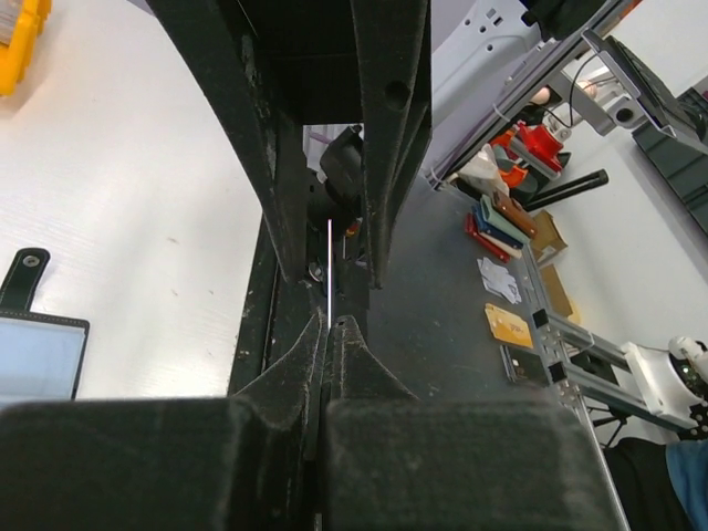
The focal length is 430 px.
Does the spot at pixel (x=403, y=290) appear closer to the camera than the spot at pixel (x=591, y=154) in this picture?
yes
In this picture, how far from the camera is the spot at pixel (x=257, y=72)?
0.15 metres
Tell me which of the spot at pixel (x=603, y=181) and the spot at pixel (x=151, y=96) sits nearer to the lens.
the spot at pixel (x=151, y=96)
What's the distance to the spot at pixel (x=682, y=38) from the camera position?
2.44 metres
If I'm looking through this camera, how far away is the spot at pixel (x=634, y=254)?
2.27 metres
